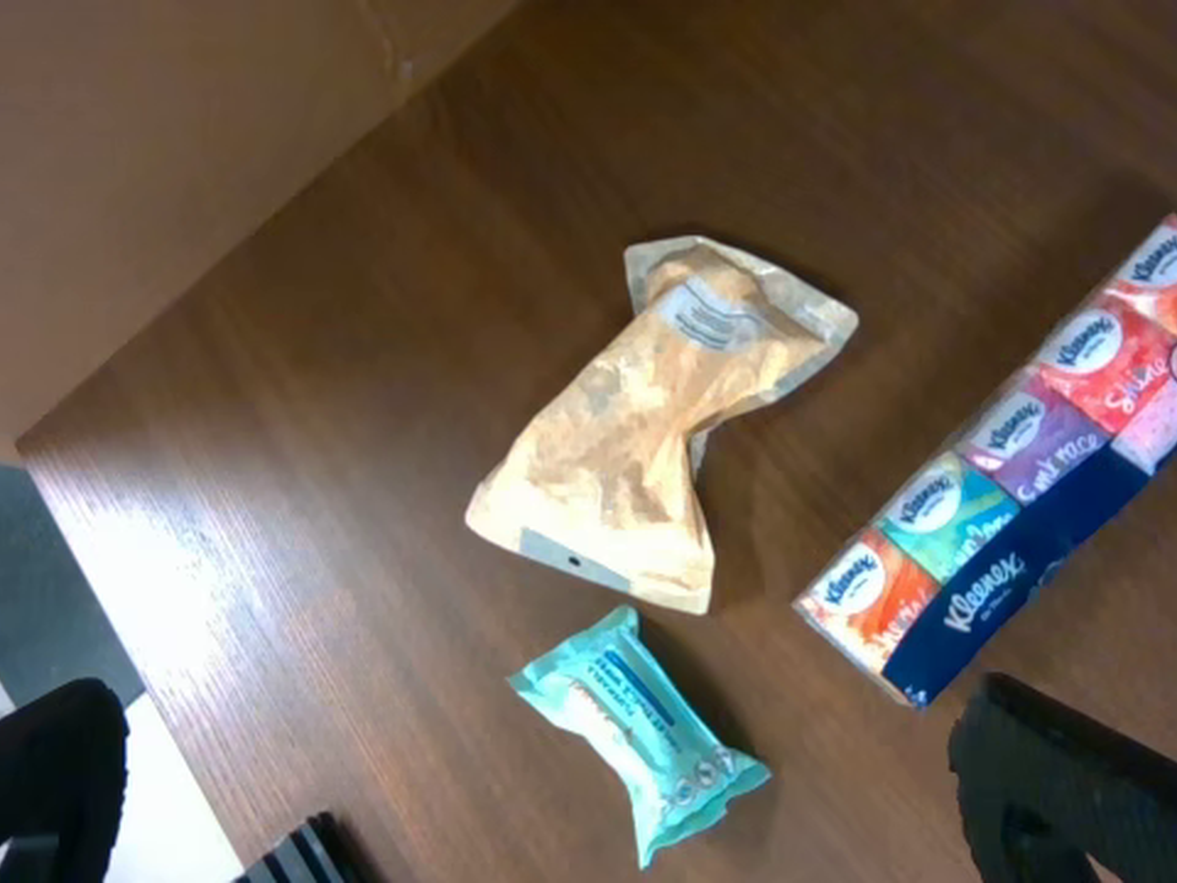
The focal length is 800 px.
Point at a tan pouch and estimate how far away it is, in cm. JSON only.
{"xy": [582, 504], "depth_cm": 44.8}
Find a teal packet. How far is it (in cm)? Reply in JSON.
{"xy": [599, 688], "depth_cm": 40.8}
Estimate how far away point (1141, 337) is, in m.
0.37
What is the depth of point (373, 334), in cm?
53.2
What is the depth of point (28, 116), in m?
0.41
